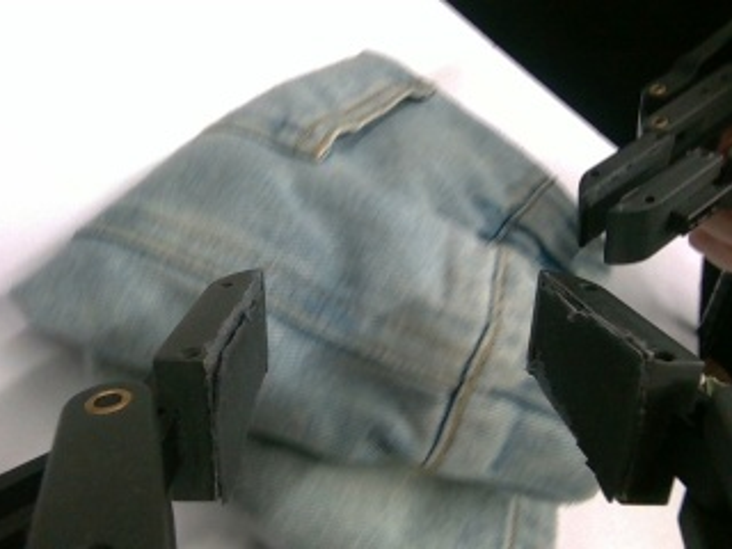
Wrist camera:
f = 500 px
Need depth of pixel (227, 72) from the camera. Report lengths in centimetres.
24.2 cm
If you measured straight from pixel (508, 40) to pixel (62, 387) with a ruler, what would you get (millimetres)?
483 mm
